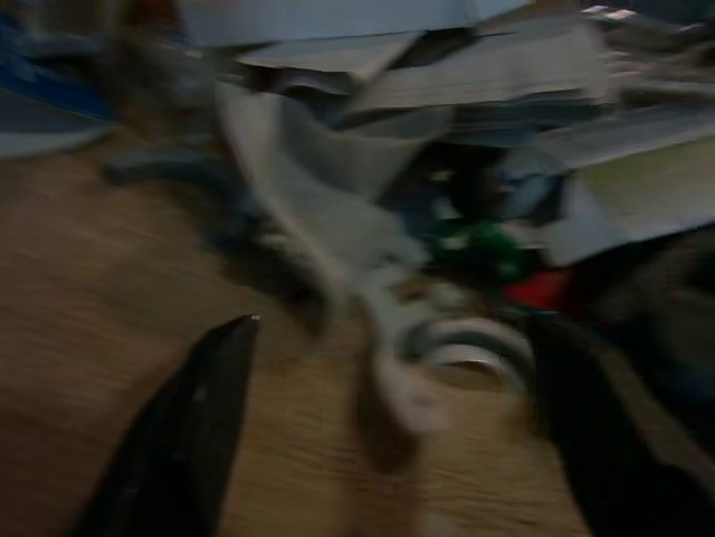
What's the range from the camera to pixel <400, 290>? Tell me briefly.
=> That's 0.151m.
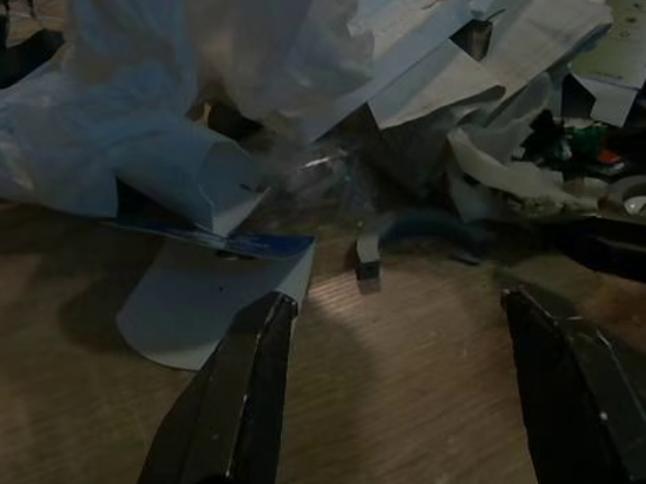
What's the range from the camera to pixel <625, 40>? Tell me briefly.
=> That's 0.349m.
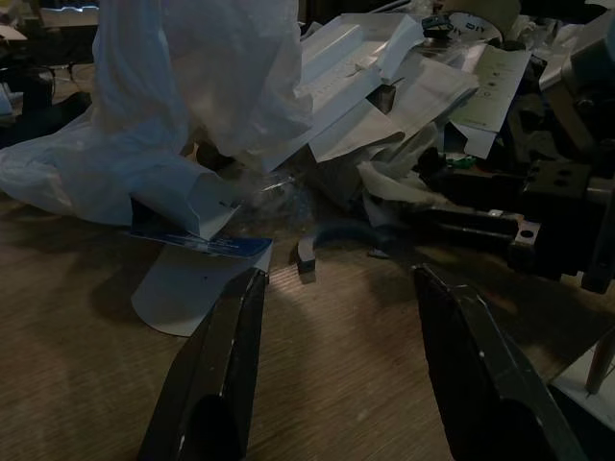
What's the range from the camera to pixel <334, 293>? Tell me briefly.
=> That's 0.237m.
